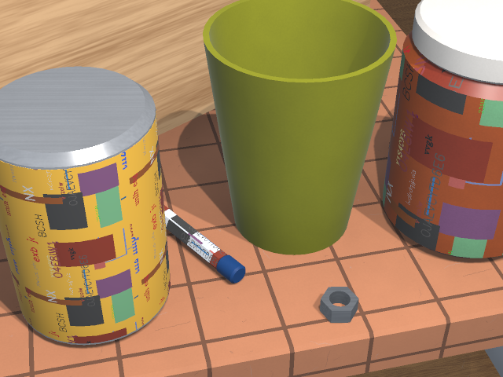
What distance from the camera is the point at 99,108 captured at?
323mm

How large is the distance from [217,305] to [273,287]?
31mm

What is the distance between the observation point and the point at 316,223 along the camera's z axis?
0.400 m

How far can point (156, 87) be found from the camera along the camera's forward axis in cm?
48.1

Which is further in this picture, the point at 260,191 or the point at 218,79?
the point at 260,191

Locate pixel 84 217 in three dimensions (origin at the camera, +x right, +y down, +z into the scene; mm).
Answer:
(-67, 12, 315)

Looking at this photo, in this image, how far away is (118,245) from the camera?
0.332m

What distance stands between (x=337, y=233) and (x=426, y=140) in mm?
73

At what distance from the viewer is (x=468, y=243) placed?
1.310ft

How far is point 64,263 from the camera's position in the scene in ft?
1.080

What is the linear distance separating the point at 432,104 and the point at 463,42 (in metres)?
0.033

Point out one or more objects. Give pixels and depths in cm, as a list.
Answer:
- nut (339,311): 37.2 cm
- can (82,203): 31.1 cm

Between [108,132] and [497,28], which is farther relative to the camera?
[497,28]

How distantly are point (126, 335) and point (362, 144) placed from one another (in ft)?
0.473

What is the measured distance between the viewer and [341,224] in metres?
0.415

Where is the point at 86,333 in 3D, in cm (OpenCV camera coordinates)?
(-7.5, 6.6, 35.7)

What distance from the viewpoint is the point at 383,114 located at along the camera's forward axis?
20.54 inches
